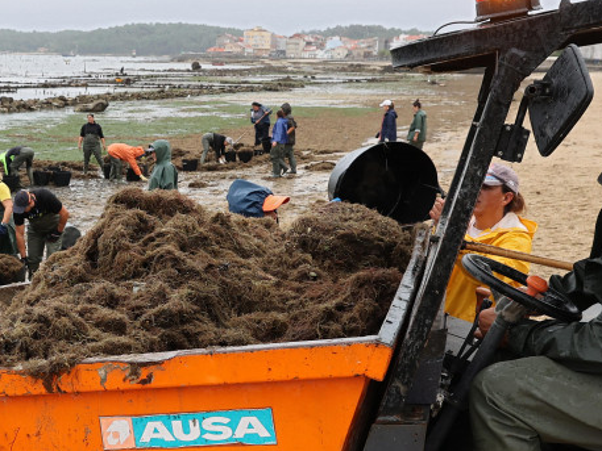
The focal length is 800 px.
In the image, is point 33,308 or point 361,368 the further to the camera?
point 33,308

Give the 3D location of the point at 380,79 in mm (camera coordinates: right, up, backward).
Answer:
(7193, 13573, -77585)

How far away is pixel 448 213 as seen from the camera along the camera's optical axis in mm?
2443

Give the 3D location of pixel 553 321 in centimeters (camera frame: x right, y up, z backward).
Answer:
(79, -31, -260)

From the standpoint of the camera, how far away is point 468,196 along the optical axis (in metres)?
2.29

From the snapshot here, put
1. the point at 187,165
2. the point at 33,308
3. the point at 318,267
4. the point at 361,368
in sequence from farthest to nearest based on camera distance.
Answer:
the point at 187,165 > the point at 318,267 > the point at 33,308 > the point at 361,368

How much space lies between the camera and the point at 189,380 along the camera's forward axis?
2.21m

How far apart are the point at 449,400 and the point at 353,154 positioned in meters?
2.05

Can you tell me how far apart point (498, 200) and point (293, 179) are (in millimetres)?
14635

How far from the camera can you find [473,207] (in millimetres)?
2293

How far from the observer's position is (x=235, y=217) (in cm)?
387

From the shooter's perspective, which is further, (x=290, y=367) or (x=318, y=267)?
(x=318, y=267)

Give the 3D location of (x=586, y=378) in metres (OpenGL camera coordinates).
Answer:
(0.81, -0.44, -2.36)

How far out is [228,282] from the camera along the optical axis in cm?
305

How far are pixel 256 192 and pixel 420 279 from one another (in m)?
3.79

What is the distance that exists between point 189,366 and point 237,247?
1.33 meters

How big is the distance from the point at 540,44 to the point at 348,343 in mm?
921

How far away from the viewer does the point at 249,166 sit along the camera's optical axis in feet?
69.3

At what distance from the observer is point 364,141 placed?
25.4 metres

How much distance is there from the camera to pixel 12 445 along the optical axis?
2432 mm

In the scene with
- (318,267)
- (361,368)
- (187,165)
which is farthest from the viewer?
(187,165)

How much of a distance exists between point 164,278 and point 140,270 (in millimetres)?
159

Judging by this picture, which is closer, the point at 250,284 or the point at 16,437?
the point at 16,437
